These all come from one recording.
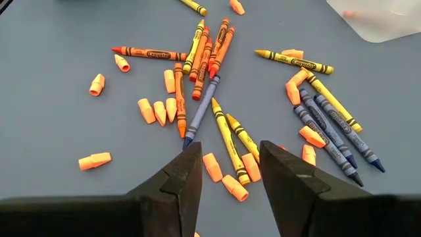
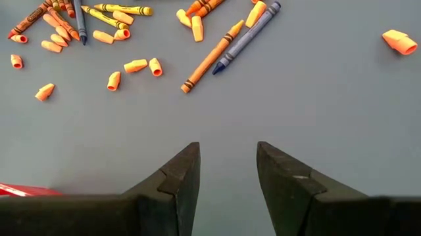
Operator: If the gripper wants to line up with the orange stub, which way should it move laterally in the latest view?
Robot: right
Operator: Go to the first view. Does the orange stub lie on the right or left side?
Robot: left
